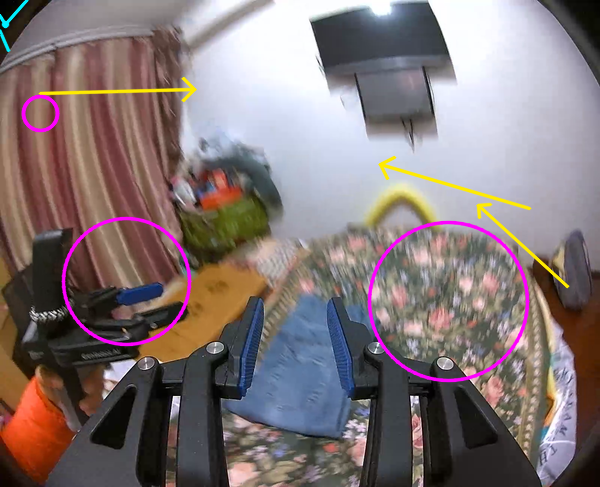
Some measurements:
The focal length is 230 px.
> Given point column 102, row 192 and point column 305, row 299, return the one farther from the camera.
point column 102, row 192
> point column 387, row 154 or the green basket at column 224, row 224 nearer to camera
point column 387, row 154
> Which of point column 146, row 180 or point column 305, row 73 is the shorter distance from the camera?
point column 305, row 73
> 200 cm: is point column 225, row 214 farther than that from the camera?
nope
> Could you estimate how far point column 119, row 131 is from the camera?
approx. 116.8 cm
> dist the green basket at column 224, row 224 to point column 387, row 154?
approx. 110.8 cm
